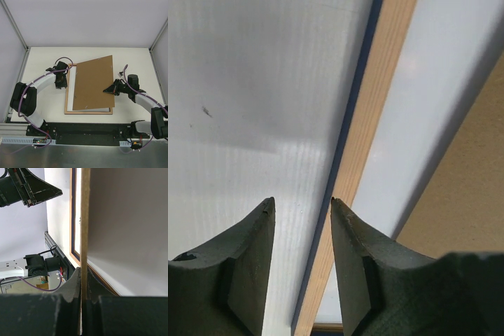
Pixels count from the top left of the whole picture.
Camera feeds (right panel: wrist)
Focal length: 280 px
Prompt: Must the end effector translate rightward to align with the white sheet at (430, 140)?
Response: yes

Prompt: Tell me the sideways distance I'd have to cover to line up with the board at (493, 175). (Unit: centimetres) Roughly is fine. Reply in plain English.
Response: Lining my fingers up with the board at (493, 175) takes a sideways move of 12 centimetres to the right.

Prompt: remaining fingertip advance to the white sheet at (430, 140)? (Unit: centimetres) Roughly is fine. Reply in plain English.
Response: Depth-wise, along the approach, the white sheet at (430, 140) lies in front of the fingers by 4 centimetres.

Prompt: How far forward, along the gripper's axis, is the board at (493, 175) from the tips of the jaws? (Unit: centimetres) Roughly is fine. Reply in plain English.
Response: Measured along the approach axis, the fingertips are short of the board at (493, 175) by 3 centimetres.

